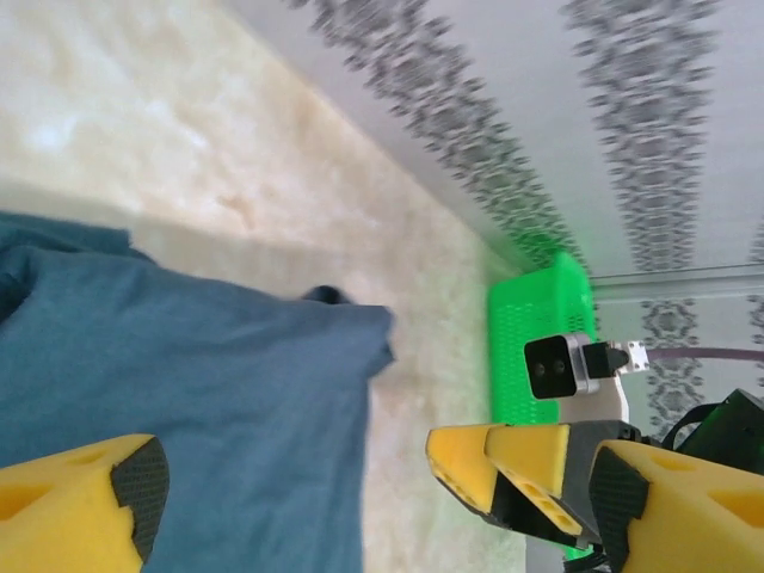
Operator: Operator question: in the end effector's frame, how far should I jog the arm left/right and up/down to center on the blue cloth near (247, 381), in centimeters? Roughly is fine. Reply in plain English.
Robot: It's 6 cm to the left and 6 cm down.
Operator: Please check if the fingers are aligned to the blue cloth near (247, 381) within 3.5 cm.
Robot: no
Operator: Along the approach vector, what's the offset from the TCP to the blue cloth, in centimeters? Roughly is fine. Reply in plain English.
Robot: Roughly 11 cm ahead of the tips.
